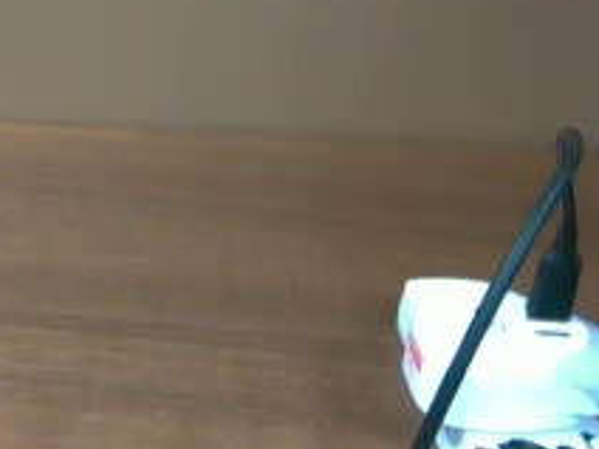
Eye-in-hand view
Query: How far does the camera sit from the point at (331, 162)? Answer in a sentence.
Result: The estimated depth of the point at (331, 162) from the camera is 62.2cm.
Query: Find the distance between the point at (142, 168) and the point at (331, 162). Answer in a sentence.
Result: As the crow flies, the point at (142, 168) to the point at (331, 162) is 12.5cm.
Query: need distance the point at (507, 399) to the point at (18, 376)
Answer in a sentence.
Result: The estimated distance from the point at (18, 376) to the point at (507, 399) is 19.1cm.
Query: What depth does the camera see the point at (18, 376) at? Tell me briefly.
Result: The point at (18, 376) lies at roughly 38.6cm from the camera.
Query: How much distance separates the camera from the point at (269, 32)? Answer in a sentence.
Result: Seen from the camera, the point at (269, 32) lies at a depth of 61.5cm.
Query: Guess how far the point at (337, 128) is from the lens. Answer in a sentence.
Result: The estimated depth of the point at (337, 128) from the camera is 65.7cm.
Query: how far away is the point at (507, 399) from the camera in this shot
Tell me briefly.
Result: The scene depth at the point at (507, 399) is 36.2cm.
